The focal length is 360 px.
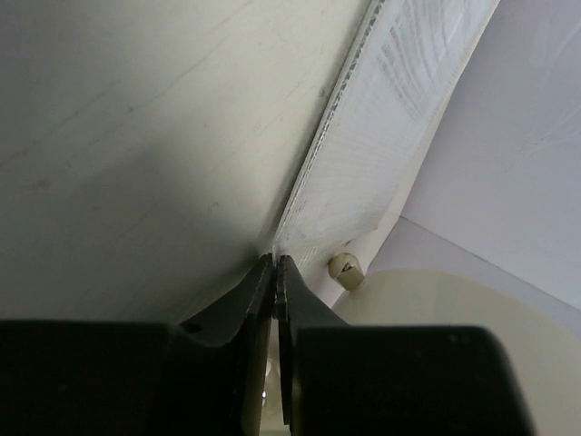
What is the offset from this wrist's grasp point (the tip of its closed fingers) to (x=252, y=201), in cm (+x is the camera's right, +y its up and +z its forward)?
(-0.6, 2.4, -3.6)

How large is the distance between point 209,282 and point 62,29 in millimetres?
84

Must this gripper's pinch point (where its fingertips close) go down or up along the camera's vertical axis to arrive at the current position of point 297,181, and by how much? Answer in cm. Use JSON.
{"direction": "up", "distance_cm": 3.3}

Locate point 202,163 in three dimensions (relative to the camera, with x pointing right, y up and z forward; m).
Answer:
(-0.020, 0.014, 0.082)

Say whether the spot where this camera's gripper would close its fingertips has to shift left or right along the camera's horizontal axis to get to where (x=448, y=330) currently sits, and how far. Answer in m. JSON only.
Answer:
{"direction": "right", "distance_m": 0.022}

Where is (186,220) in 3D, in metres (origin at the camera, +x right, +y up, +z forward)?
(-0.026, 0.001, 0.088)

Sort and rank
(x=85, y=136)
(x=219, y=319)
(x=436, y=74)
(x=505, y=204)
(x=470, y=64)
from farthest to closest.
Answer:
(x=505, y=204) > (x=470, y=64) > (x=436, y=74) > (x=219, y=319) > (x=85, y=136)

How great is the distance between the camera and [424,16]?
0.171 m

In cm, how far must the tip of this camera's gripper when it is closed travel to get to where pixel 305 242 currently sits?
4.3

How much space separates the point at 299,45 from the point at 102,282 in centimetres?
7.4

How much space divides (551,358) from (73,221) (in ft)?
0.866

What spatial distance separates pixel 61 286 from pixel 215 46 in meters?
0.053

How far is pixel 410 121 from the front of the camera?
0.265 m

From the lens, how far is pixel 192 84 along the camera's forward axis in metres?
0.067

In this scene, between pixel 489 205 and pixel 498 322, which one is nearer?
pixel 498 322

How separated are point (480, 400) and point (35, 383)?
0.127 feet

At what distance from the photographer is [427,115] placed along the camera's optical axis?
1.014 feet

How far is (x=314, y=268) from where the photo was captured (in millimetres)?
247

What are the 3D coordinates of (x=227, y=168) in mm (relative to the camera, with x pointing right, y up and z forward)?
(-16, 14, 92)

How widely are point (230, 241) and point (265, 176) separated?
0.023 m

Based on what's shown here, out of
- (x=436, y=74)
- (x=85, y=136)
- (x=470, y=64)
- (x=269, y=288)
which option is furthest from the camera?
(x=470, y=64)

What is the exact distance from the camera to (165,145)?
0.069m

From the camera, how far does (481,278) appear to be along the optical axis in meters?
0.670

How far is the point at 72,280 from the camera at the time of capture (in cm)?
6.5

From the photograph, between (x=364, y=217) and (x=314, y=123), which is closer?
(x=314, y=123)

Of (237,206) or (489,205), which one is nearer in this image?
(237,206)

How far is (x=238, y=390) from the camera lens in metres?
0.056
